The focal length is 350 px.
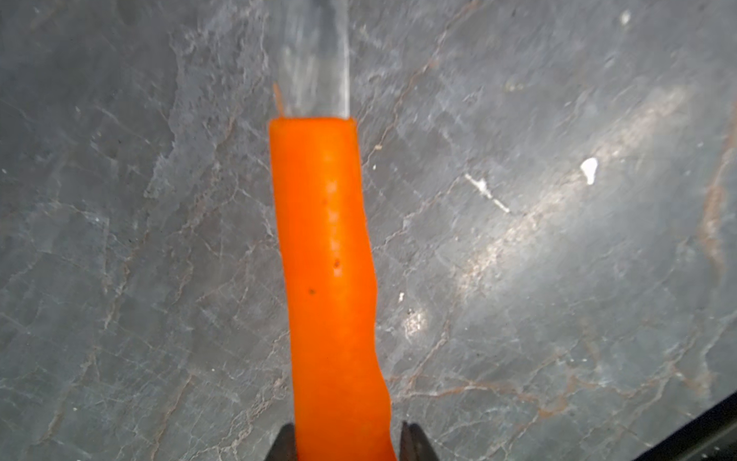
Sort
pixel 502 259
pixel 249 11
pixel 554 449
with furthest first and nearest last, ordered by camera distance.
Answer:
pixel 554 449 > pixel 502 259 > pixel 249 11

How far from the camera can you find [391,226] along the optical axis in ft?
0.53

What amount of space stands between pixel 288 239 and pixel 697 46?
0.603ft

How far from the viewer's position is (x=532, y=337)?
17.5cm

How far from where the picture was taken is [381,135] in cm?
15.2

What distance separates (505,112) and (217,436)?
0.21 metres

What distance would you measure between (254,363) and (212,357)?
21mm

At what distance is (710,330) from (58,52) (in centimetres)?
31.7

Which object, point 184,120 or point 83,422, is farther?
point 83,422

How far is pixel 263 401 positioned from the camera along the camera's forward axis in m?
0.18

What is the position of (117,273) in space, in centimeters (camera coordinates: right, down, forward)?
(-12.0, 1.9, 16.1)

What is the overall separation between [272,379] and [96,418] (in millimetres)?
98

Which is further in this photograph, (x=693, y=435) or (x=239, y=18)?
(x=693, y=435)

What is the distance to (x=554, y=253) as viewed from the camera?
0.545 feet

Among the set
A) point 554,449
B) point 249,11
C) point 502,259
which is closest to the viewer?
point 249,11

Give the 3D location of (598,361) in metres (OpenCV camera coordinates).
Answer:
(0.113, 0.061, 0.179)

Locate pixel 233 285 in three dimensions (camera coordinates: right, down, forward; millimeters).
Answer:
(-65, 25, 165)

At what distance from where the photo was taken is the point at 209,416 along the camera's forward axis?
18.0 cm

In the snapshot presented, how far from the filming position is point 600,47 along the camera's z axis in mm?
148

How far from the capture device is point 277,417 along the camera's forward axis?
18.1 centimetres

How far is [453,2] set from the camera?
0.14 metres

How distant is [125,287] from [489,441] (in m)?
0.20

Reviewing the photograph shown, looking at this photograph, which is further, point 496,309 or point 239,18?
point 496,309
